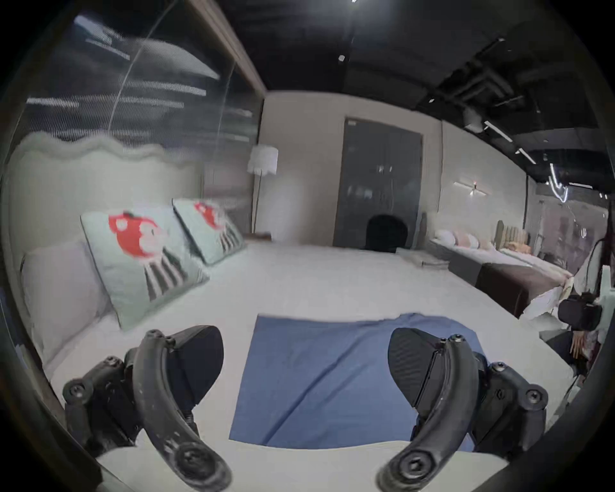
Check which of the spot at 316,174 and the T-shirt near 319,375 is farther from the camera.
The spot at 316,174.
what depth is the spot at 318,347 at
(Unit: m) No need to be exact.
Approx. 0.40 m.
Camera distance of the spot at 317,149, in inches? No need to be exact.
Approx. 103 in.
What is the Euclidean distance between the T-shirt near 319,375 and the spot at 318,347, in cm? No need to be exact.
Approx. 9 cm.
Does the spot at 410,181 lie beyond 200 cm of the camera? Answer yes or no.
Yes.
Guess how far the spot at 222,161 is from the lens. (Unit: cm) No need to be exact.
Approx. 173 cm.
